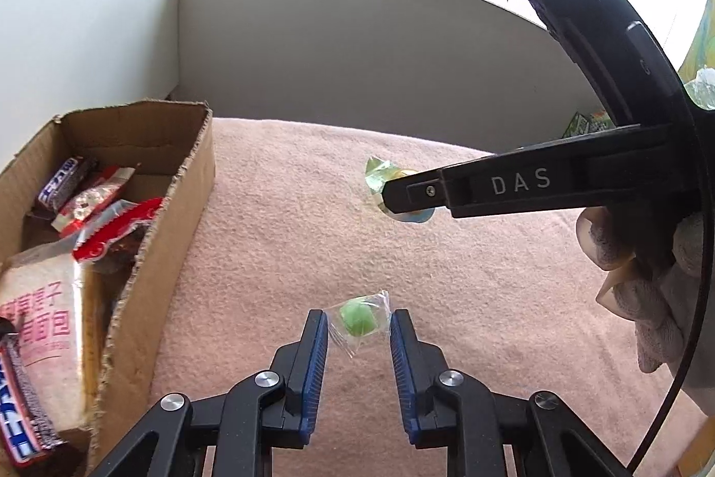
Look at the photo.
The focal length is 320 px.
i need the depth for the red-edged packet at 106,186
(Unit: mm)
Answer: 158 millimeters
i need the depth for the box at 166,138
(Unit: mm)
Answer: 201 millimeters
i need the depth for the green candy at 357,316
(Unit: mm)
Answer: 156 millimeters
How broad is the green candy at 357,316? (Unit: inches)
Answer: 0.6 inches
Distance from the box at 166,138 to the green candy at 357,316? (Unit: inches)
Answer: 7.6 inches
